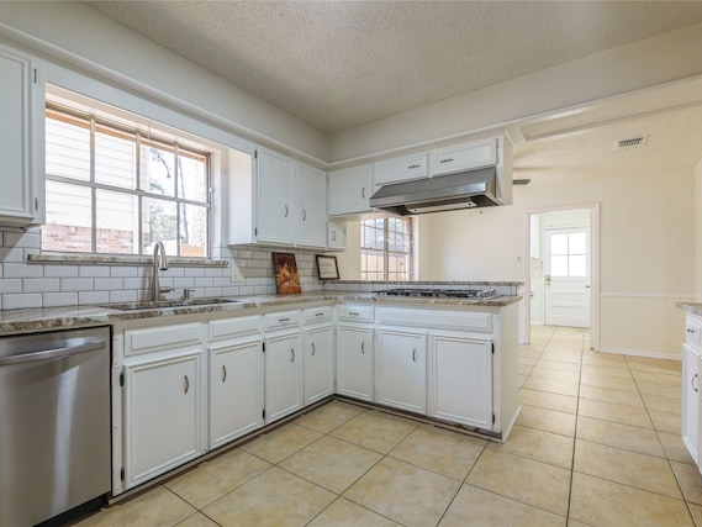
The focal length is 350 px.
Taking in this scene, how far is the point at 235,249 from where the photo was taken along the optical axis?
2914 millimetres

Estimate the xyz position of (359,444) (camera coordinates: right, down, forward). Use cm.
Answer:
(5, 117, 224)

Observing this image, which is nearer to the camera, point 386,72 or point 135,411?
point 135,411

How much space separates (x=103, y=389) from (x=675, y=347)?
6093 mm

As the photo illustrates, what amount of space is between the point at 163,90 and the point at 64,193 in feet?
2.90

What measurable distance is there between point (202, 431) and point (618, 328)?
5.38 m

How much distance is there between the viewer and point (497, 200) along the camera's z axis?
271 cm

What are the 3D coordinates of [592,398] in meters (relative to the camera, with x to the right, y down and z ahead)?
(2.12, 1.18, 3.08)

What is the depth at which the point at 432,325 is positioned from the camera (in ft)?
8.16

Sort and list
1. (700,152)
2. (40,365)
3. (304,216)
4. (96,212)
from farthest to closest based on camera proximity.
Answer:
1. (700,152)
2. (304,216)
3. (96,212)
4. (40,365)

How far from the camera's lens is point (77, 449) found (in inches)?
58.4

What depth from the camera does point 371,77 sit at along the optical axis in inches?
104

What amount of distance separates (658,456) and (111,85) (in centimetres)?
389

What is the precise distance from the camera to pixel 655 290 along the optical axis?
15.4 feet

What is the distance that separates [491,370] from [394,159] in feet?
6.35

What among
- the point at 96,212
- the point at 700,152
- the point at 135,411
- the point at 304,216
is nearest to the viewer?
the point at 135,411

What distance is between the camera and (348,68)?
8.32 feet

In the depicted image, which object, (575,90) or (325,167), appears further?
(325,167)

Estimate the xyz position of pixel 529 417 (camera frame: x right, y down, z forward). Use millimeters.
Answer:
(1359, 1172, 2658)

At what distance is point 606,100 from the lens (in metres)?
2.31

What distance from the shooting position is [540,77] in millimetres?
2556

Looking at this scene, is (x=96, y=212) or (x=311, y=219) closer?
(x=96, y=212)

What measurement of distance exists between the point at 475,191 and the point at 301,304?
153cm
